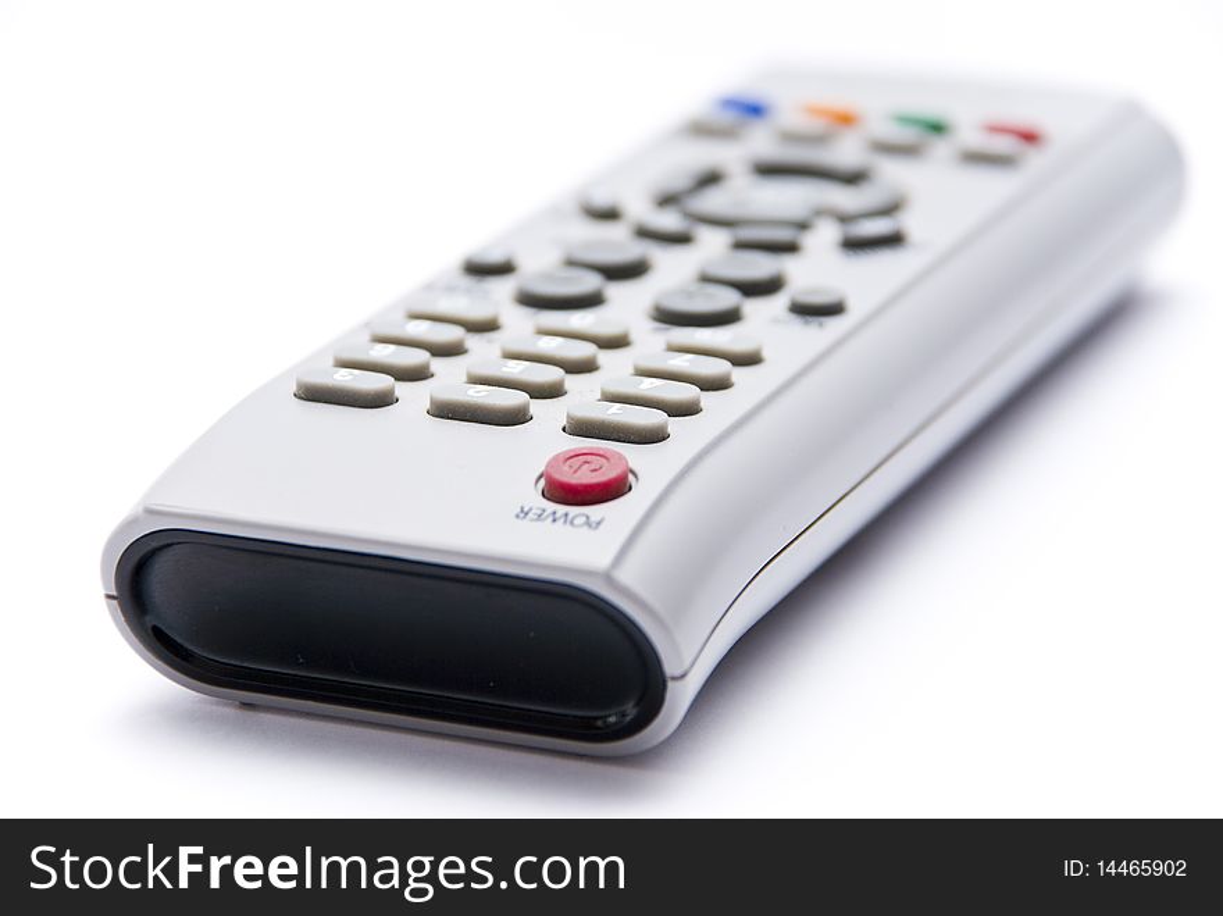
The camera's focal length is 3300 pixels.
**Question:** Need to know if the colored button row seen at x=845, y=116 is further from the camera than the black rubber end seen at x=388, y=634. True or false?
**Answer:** True.

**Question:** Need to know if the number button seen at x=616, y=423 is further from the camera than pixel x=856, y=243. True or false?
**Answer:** False.

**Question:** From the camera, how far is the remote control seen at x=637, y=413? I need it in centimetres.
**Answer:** 29.9 centimetres.

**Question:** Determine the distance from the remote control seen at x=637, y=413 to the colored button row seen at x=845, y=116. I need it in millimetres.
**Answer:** 117 millimetres.

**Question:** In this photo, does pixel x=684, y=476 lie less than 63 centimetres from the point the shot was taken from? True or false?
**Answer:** True.

